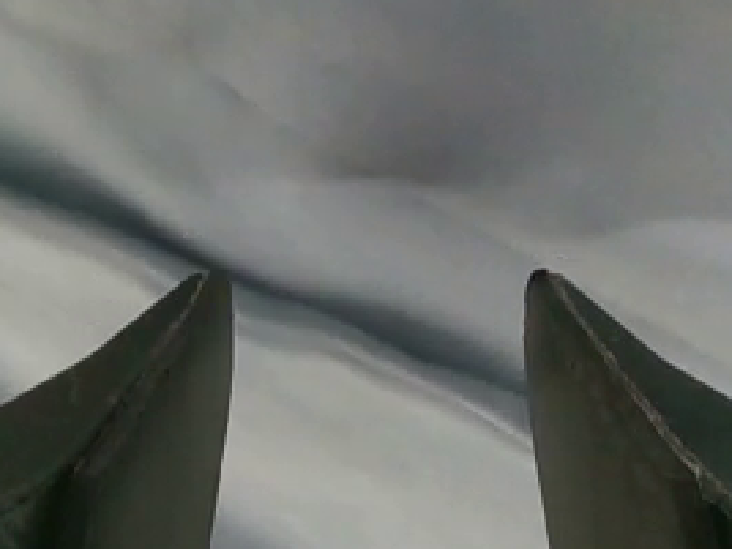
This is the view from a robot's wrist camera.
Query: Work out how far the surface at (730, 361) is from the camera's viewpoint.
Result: 185 mm
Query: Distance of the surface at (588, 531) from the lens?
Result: 106 mm
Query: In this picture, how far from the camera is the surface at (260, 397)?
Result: 192 mm
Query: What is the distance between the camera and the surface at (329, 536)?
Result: 221 mm
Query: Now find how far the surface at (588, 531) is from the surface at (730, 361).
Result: 89 mm
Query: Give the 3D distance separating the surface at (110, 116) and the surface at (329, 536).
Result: 101 mm
